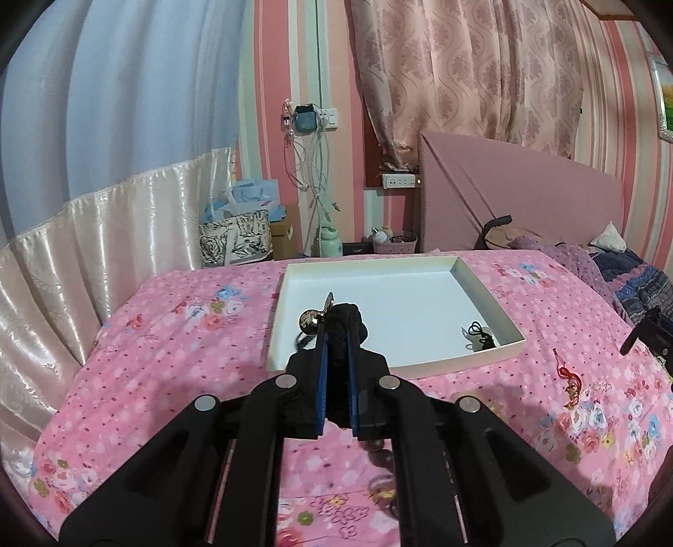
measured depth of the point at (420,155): 0.961 m
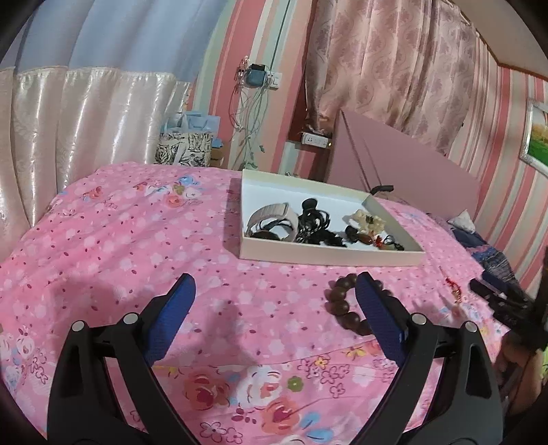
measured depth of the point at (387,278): 0.282 m
